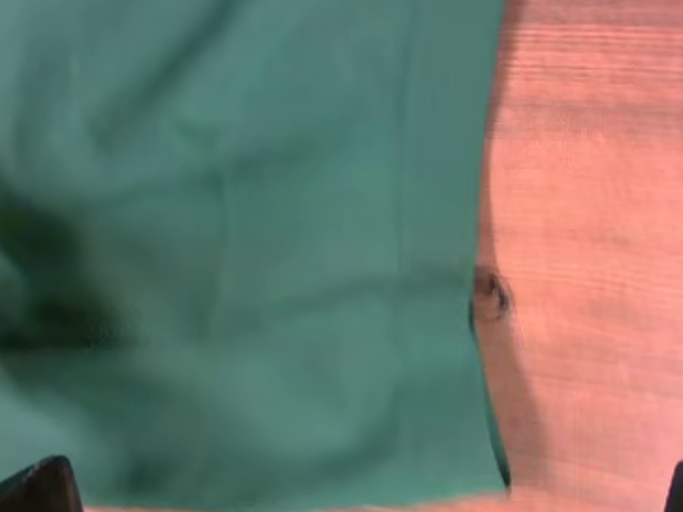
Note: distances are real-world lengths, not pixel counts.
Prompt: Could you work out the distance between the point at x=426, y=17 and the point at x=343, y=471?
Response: It's about 253 millimetres.

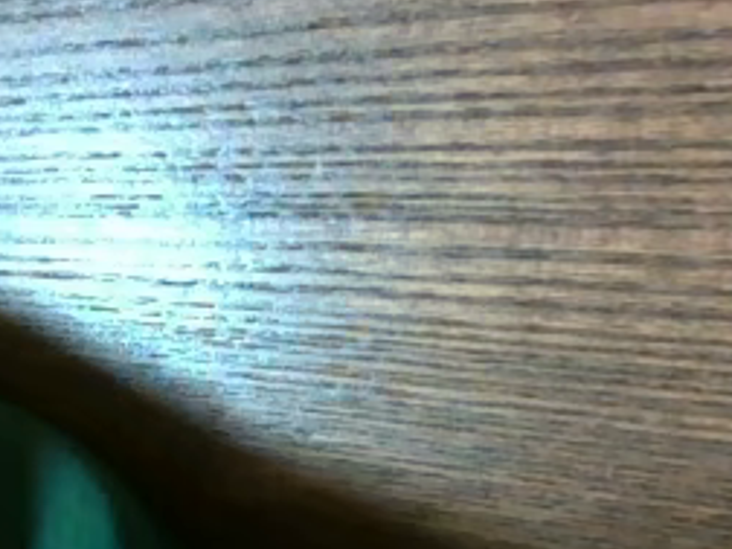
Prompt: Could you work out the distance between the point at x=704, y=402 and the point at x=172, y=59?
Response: It's about 78 millimetres.

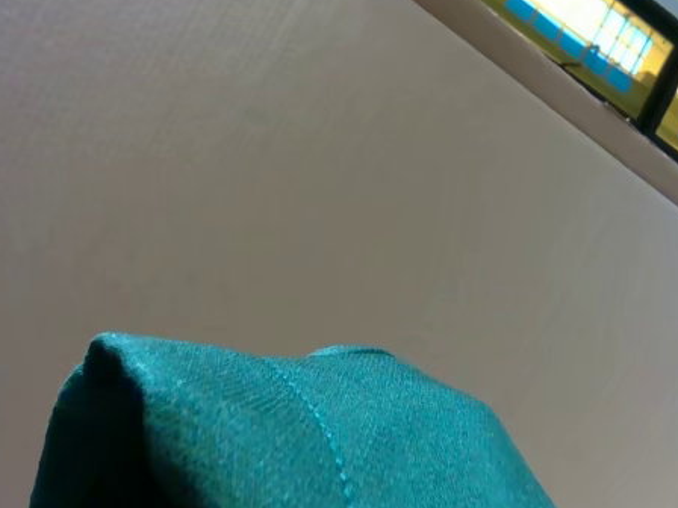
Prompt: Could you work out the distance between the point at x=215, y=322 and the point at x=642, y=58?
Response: It's about 2524 millimetres.

